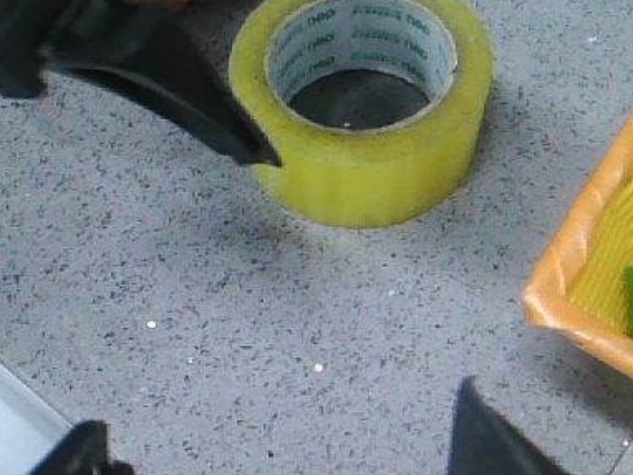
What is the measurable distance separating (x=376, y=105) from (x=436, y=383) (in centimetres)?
14.5

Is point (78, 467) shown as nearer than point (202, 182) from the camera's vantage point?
Yes

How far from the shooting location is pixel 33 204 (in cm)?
37.5

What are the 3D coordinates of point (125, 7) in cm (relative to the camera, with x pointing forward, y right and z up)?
(23.6, -5.6, 6.7)

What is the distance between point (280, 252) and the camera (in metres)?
0.36

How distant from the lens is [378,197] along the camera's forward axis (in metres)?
0.34

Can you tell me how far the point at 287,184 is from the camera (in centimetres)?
35.2

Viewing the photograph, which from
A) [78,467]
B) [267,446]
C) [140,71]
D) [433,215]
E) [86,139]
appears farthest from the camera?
[86,139]

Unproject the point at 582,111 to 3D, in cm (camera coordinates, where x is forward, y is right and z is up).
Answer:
(39.1, 12.3, 5.9)

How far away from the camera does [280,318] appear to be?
34.1cm

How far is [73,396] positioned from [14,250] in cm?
7.9

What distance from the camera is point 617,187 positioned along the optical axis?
29.0cm

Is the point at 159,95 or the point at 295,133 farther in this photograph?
the point at 295,133

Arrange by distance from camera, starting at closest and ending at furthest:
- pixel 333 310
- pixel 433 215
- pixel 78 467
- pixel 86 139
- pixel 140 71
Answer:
pixel 78 467
pixel 140 71
pixel 333 310
pixel 433 215
pixel 86 139

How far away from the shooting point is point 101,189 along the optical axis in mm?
378

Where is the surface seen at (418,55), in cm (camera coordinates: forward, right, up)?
(38.6, 4.7, 8.5)

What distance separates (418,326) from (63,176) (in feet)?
0.59

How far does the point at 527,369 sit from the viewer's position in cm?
32.6

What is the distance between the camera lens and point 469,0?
433 millimetres

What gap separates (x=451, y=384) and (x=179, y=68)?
6.46 inches

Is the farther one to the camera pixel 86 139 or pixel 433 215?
pixel 86 139

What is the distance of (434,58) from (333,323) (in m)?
0.13

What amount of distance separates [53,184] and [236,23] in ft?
0.43
